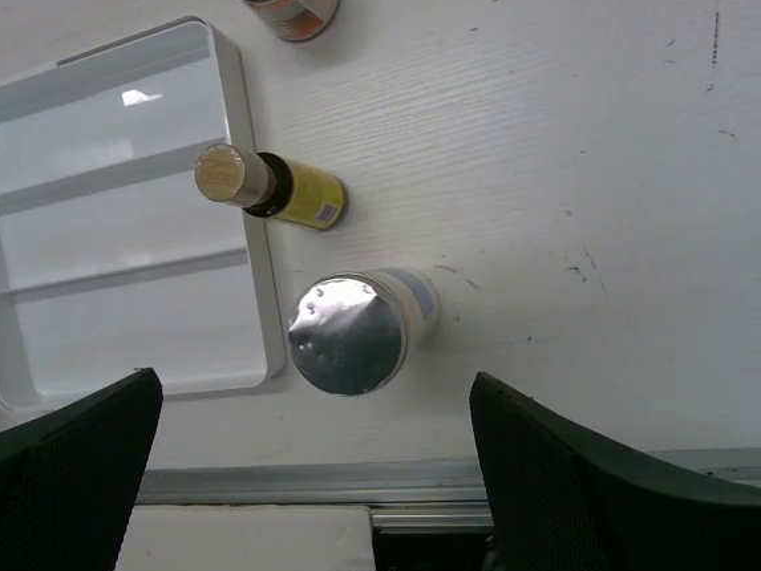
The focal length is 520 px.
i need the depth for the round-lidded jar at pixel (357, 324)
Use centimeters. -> Close to 23.7 cm.
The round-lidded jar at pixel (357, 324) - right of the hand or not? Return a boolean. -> True
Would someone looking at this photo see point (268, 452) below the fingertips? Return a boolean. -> True.
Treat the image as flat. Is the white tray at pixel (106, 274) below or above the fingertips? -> In the image, the white tray at pixel (106, 274) is above the fingertips.
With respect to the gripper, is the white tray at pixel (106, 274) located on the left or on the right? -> I'd say left.
